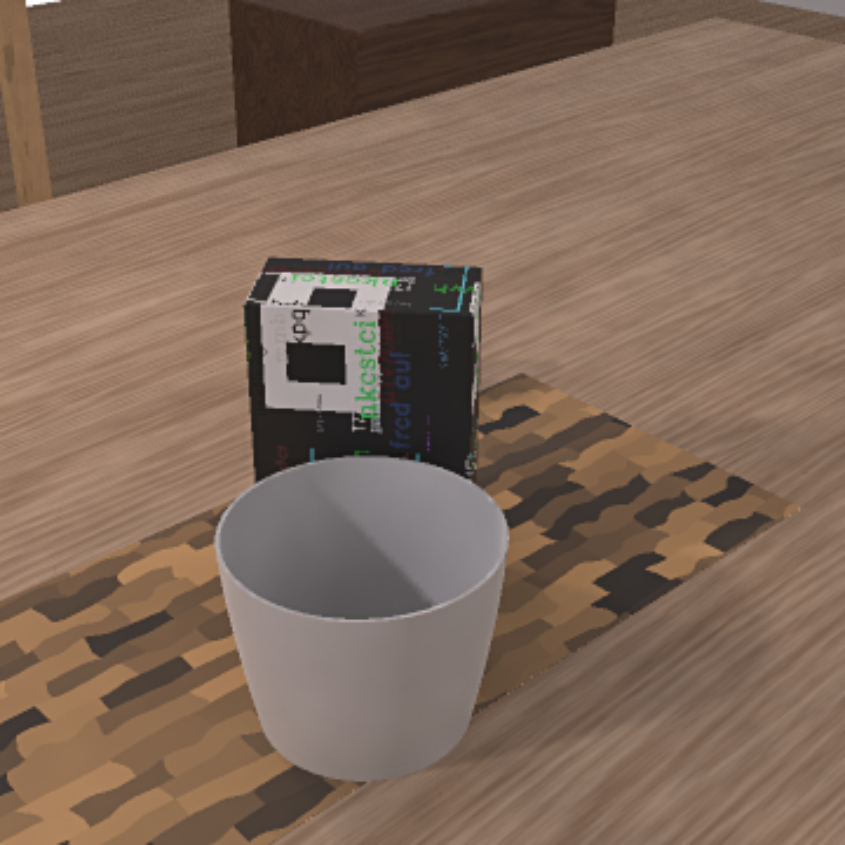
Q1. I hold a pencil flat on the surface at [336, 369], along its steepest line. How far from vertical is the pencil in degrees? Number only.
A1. 0

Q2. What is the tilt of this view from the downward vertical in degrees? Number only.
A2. 60

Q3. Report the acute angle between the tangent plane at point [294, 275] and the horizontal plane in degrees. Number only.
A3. 0

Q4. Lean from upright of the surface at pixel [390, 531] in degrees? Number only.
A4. 8

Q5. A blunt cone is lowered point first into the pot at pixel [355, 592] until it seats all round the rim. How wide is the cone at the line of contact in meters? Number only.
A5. 0.126

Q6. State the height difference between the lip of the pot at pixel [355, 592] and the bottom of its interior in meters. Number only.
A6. 0.096

